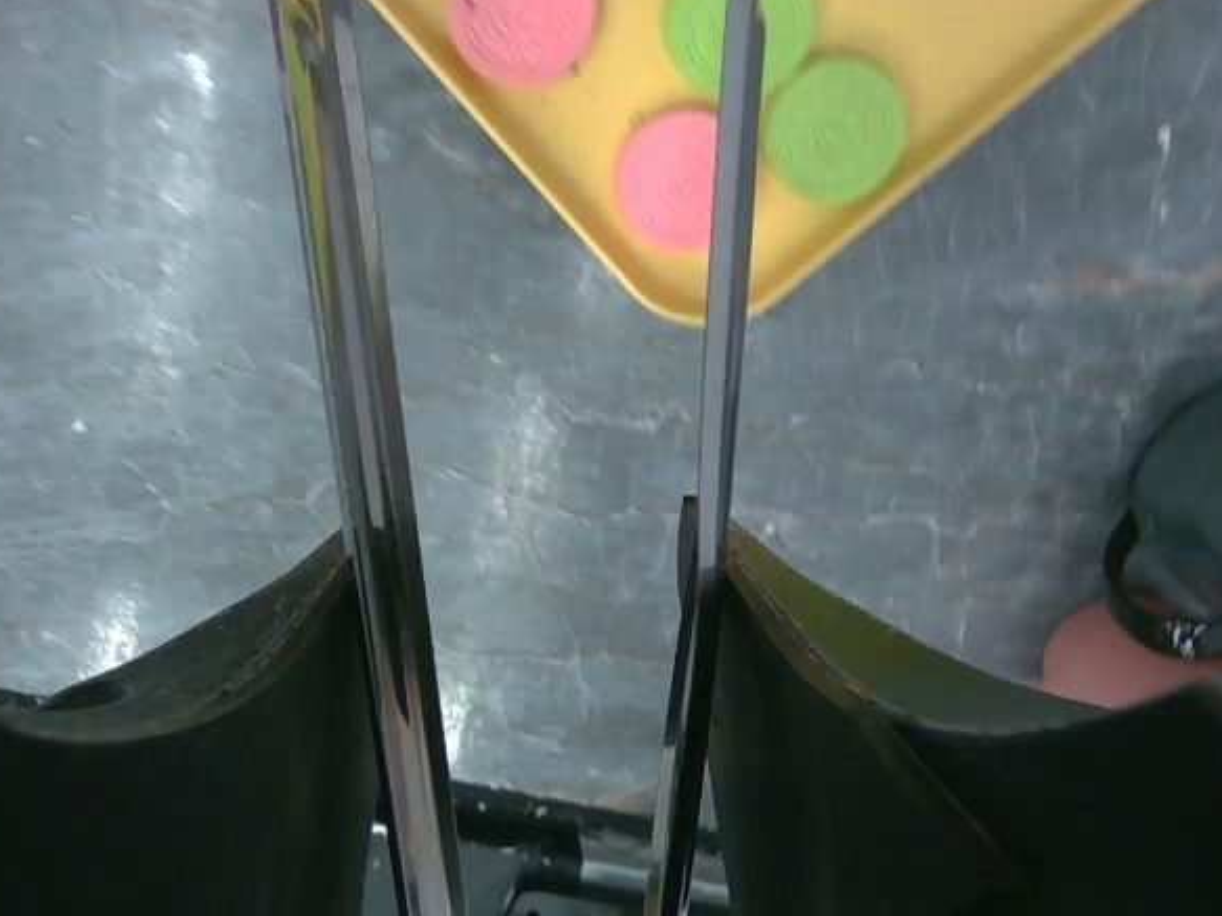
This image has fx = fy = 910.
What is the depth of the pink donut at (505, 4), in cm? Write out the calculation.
Real span ≈ 4.4 cm
Endpoints: (447, 4), (598, 4)
Span in the image = 598 - 447 = 151 px
Depth = focal length × real span / span in the image = 910 × 4.4 / 151 = 26.5 cm
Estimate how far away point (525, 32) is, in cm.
26.5
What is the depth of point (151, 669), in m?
0.083
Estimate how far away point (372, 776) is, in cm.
12.0
